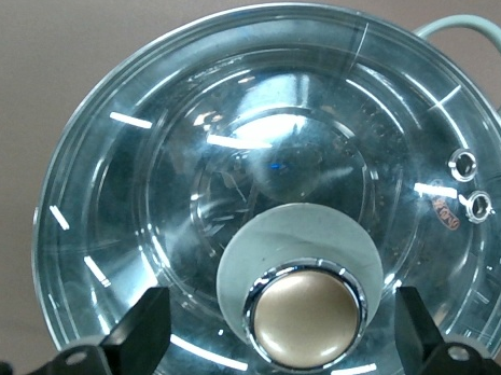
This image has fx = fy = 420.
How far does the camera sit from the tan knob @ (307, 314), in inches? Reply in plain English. From where the picture was taken, the tan knob @ (307, 314) is about 5.6 in away.
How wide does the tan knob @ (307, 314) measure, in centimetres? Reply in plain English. Side to side, the width of the tan knob @ (307, 314) is about 3.6 cm.
